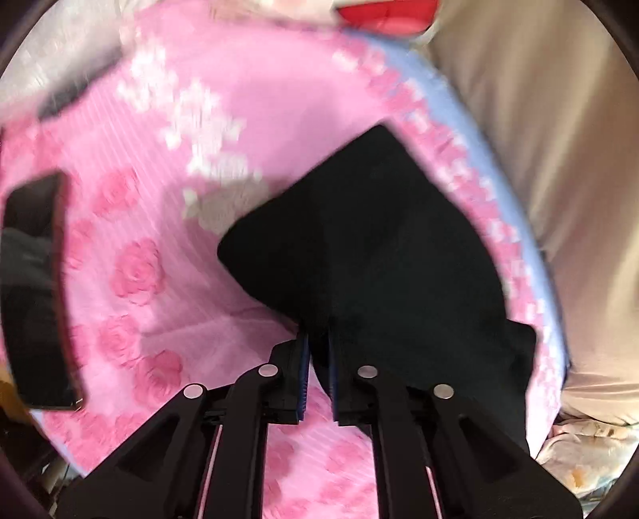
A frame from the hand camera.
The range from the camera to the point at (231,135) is 15.0 centimeters.
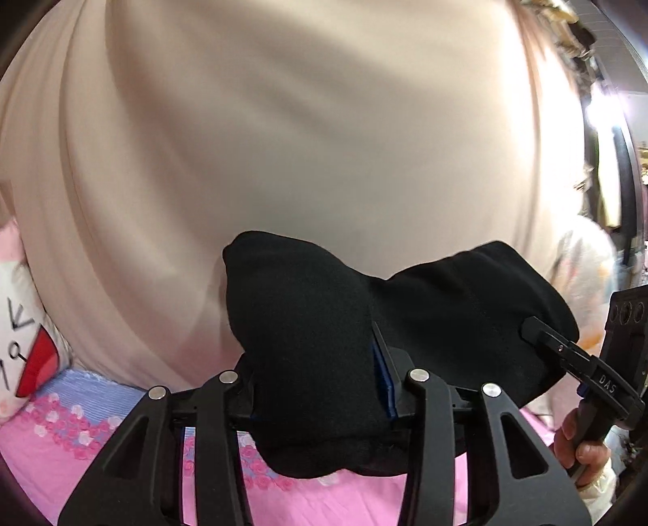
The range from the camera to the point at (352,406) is 7.8 centimeters.
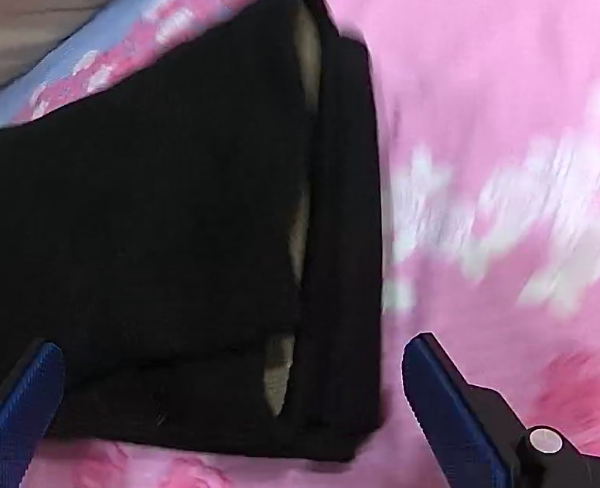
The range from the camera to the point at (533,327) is 13.1 centimeters.
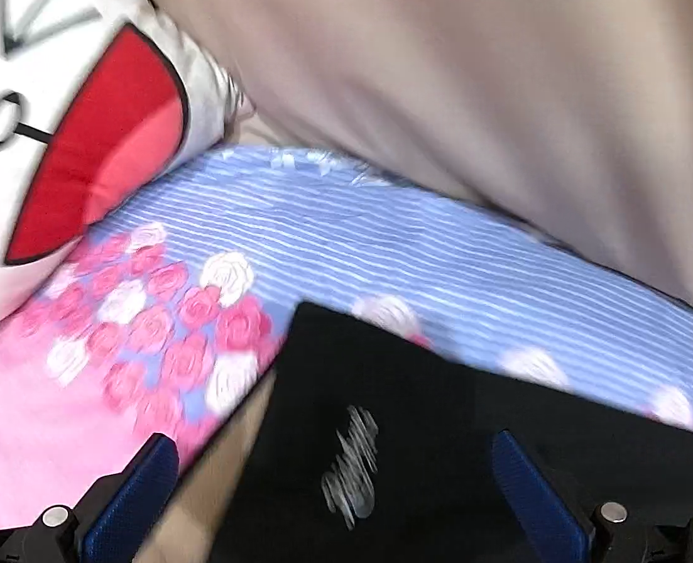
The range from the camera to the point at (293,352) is 18.1 centimeters.
